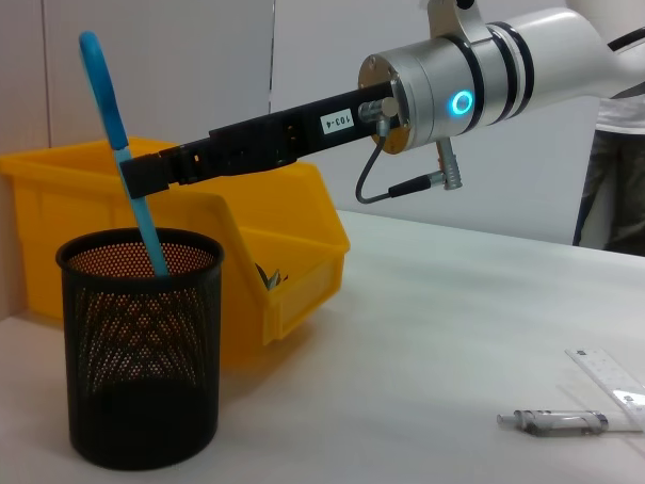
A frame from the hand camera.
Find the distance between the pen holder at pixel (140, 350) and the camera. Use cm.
30.9
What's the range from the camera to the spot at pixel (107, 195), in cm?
41.7
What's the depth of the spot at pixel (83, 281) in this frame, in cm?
29.6
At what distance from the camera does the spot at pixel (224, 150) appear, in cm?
31.9
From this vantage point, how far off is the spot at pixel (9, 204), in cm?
46.2
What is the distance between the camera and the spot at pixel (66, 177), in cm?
42.5
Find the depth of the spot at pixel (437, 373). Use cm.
44.6
